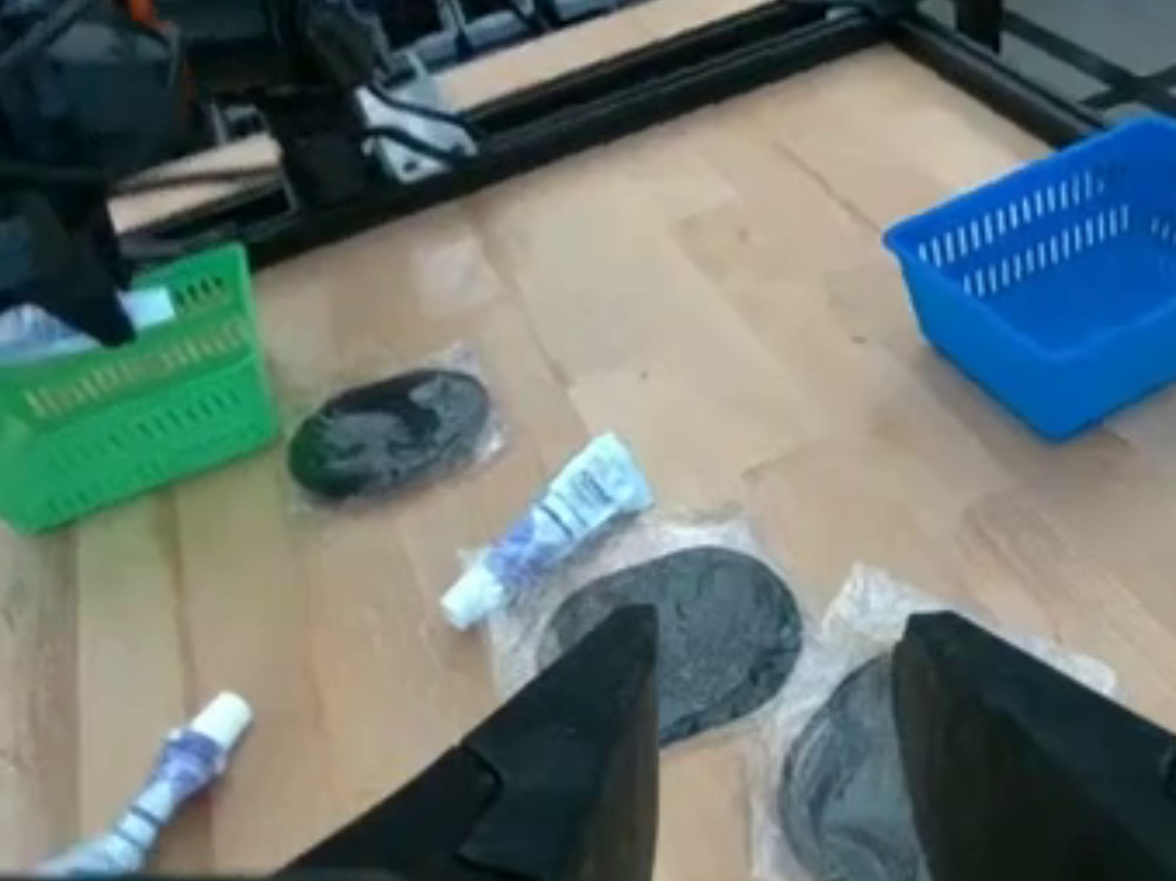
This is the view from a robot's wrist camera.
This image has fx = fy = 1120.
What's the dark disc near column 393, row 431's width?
3.7 in

